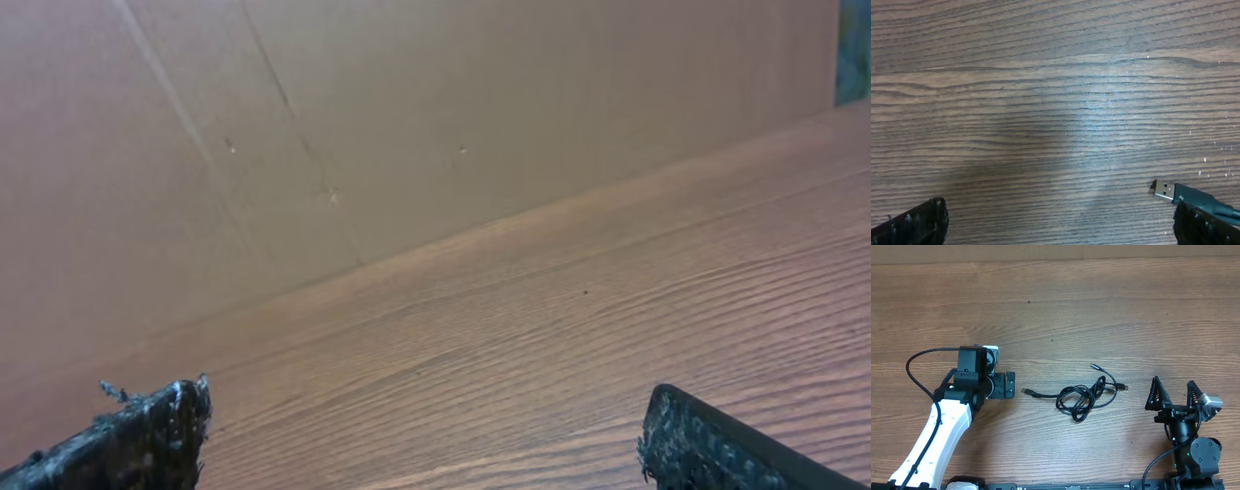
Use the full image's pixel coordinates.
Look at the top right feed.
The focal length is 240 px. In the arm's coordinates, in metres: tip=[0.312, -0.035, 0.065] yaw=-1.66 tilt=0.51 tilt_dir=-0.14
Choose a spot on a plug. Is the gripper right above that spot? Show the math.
Plug: at (1164, 190)
Spot straight below the gripper: (1060, 182)
Error right in the image ≈ 0.073 m
Error up in the image ≈ -0.005 m
Image right, in the arm's axes = (cos(yaw), sin(yaw)) = (cos(-1.66), sin(-1.66)) = (-0.089, -0.996)
Image up, in the arm's axes = (-sin(yaw), cos(yaw)) = (0.996, -0.089)
Move = error right * image right + error up * image up = 0.073 * (-0.089, -0.996) + (-0.005) * (0.996, -0.089) = (-0.011, -0.072) m
Goal = tip + move = (0.312, -0.035) + (-0.011, -0.072) = (0.301, -0.107) m
Length of the move = sqrt((-0.011)^2 + (-0.072)^2) = 0.073 m
Lined up (within 0.02 m)? 0.073 >= 0.02, so no
